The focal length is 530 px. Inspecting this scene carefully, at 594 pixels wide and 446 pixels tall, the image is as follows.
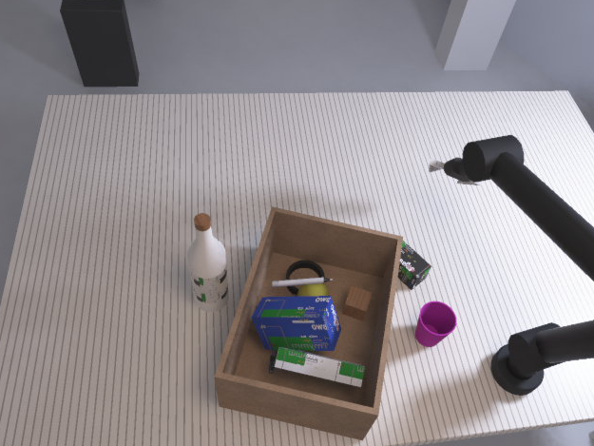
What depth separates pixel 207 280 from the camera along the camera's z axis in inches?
43.65

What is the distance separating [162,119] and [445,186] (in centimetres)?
83.4

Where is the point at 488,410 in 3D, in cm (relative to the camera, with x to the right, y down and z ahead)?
(41.3, 40.4, 112.7)

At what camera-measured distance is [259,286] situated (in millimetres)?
1225

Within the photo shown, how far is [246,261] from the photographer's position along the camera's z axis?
4.293 ft

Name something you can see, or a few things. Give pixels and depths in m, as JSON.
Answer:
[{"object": "bottle", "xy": [207, 267], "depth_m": 1.073}, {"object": "marker", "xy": [299, 281], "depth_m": 1.176}, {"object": "box", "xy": [297, 322], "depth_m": 1.073}]

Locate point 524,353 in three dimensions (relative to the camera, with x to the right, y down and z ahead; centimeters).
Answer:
(45.9, 26.3, 105.3)

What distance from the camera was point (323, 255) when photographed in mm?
1285

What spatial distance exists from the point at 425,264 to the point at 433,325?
5.69 inches

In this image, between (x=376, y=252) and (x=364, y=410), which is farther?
(x=376, y=252)

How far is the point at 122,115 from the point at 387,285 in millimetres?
922

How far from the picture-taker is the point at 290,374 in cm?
114.7

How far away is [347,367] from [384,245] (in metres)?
0.292

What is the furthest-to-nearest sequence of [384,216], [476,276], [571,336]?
[384,216]
[476,276]
[571,336]

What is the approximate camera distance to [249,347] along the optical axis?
1.177 meters

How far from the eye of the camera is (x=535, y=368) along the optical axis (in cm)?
103.2

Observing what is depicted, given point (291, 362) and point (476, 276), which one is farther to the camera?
point (476, 276)

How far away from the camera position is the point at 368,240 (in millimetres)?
1196
